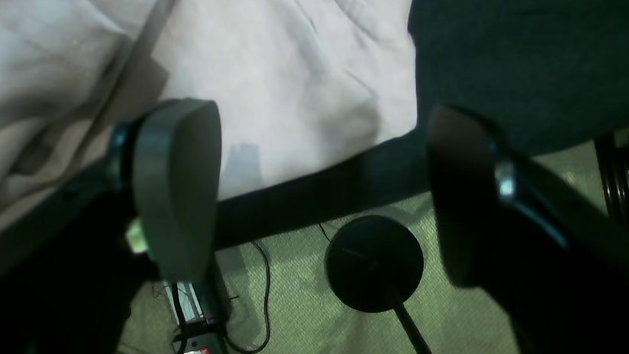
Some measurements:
Where along the depth axis is pixel (57, 26), counting from the camera?
Answer: That's 5.3 inches.
i need the depth for pixel (162, 53)
Answer: About 6.0 inches from the camera.
I'm wondering how far pixel (344, 207) is from pixel (162, 53).
Answer: It's about 3.6 inches.
Depth reading at pixel (376, 102)?
Answer: Somewhere near 6.1 inches.
Depth to pixel (324, 166), please.
Answer: Its depth is about 6.4 inches.
Is pixel (270, 171) out past 14 inches from the camera? (Y/N)
Answer: N
